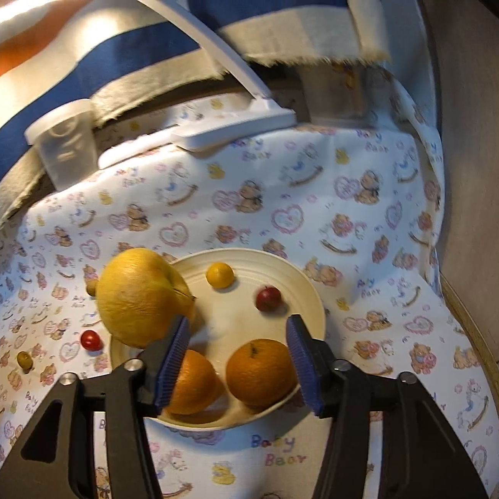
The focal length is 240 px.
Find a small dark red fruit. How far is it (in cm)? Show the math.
Pixel: (268, 298)
Opposite edges: (258, 309), (280, 291)
Apparent span = √((280 - 258)² + (309 - 291)²) = 28 px
Actual span ≈ 2.6 cm
Distance from the camera = focal length × actual span / apparent span = 240 × 2.6 / 28 = 22.3 cm
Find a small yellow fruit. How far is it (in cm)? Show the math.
Pixel: (220, 273)
Opposite edges: (211, 263), (228, 288)
Apparent span = √((228 - 211)² + (288 - 263)²) = 30 px
Actual span ≈ 3.1 cm
Distance from the camera = focal length × actual span / apparent span = 240 × 3.1 / 30 = 24.8 cm
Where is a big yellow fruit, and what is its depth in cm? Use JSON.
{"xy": [139, 295], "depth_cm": 15.4}
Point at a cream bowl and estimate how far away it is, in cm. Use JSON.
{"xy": [309, 291], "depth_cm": 20.3}
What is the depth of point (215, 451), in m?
0.125
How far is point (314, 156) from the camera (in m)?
0.212
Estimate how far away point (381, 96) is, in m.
0.206
